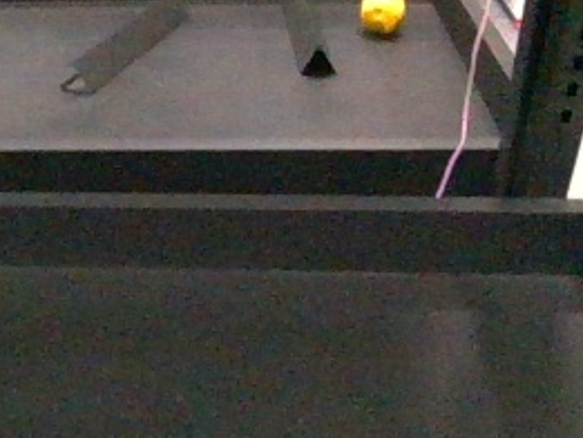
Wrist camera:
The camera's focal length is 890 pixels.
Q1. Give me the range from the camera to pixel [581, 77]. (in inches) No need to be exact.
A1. 32 in

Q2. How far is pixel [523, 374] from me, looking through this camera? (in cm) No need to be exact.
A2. 75 cm

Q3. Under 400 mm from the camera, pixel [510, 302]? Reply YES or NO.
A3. NO

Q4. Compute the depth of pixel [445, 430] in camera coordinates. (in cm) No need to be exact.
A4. 69 cm

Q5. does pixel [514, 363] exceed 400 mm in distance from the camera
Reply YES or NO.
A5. YES

